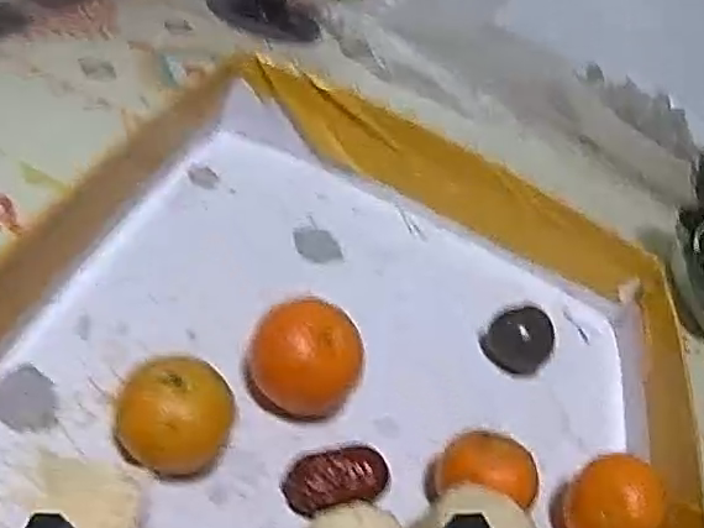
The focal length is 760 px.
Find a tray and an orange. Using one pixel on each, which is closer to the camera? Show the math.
Tray: at (242, 199), depth ≈ 32.3 cm
Orange: at (174, 406), depth ≈ 19.9 cm
Comparison: 19.9 < 32.3
Closer: orange
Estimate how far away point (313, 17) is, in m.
0.52
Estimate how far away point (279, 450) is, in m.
0.23
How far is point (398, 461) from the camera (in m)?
0.25
